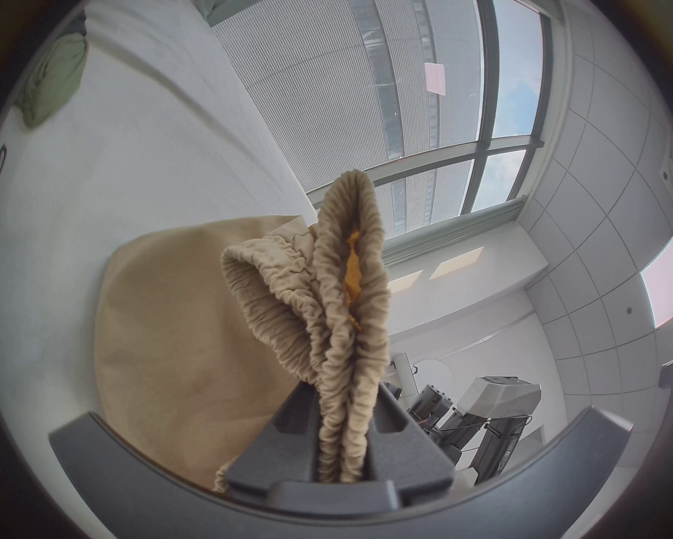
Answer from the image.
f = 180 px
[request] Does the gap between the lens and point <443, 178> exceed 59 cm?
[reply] yes
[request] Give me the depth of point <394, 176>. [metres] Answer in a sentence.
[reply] The depth of point <394, 176> is 1.241 m.
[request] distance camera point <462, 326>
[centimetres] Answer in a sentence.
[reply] Point <462, 326> appears at a camera distance of 219.9 cm.
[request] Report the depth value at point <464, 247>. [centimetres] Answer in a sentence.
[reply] Point <464, 247> is at a depth of 195.5 cm.
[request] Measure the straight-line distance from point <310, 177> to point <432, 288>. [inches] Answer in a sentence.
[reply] The 3D distance between point <310, 177> and point <432, 288> comes to 66.3 in.
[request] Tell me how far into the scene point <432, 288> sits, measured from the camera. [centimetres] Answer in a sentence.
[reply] In this image, the depth of point <432, 288> is roughly 189.9 cm.
